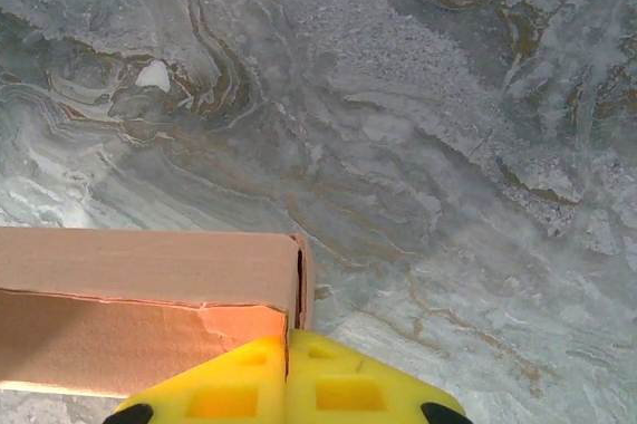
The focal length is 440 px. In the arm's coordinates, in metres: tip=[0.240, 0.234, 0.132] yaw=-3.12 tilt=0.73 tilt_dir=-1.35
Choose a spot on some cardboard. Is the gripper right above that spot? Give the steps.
Cardboard: pixel (83, 311)
Going straight down, the gripper lands at: (329, 332)
Error right in the image ≈ -0.046 m
Error up in the image ≈ 0.010 m
Image right, in the arm's axes = (cos(yaw), sin(yaw)) = (cos(-3.12), sin(-3.12)) = (-1.000, -0.022)
Image up, in the arm's axes = (-sin(yaw), cos(yaw)) = (0.022, -1.000)
Move = error right × image right + error up × image up = -0.046 × (-1.000, -0.022) + 0.010 × (0.022, -1.000) = (0.046, -0.009) m
Target = tip + move = (0.240, 0.234) + (0.046, -0.009) = (0.286, 0.225) m
Distance to move = √(0.046² + (-0.009)²) = 0.047 m
Lined up (within 0.02 m)? 0.047 ≥ 0.02, so no
